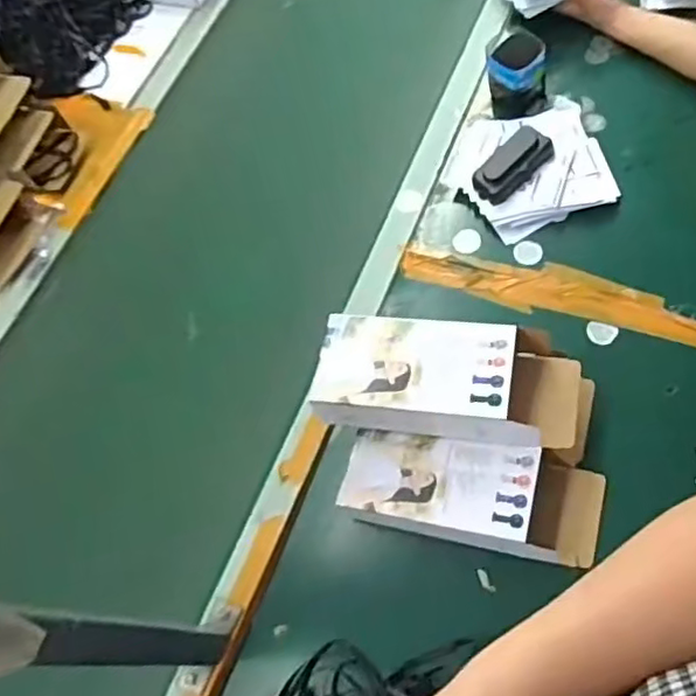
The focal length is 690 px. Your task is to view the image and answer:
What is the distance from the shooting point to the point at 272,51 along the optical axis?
110.8 centimetres

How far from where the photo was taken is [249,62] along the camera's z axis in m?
1.11

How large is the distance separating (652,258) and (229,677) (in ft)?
2.10

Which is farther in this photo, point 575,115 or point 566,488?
point 575,115

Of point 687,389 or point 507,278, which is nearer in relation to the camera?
point 687,389

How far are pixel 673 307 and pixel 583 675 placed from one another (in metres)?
0.55

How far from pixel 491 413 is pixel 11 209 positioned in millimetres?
688

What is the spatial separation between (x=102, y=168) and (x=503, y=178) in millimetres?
569

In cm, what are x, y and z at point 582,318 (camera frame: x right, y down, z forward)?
(27.4, -3.5, 76.1)

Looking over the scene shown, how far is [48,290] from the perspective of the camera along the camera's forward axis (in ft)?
3.26

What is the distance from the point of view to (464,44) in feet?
3.26

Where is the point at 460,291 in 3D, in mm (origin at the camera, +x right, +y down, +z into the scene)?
(141, -68, 818)

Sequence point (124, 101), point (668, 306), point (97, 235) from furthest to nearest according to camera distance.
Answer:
1. point (124, 101)
2. point (97, 235)
3. point (668, 306)

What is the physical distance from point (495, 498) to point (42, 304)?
25.20 inches

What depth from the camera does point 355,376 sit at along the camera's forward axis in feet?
2.25

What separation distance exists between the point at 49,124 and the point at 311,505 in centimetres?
65.1

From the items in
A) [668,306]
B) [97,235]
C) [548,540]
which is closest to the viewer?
[548,540]

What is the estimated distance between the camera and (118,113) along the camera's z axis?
1.09m

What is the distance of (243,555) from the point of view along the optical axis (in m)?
0.75

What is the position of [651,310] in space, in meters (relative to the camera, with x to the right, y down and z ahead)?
(0.349, -0.044, 0.737)

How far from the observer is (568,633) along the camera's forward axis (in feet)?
1.01

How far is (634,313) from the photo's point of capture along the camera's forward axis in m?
0.74
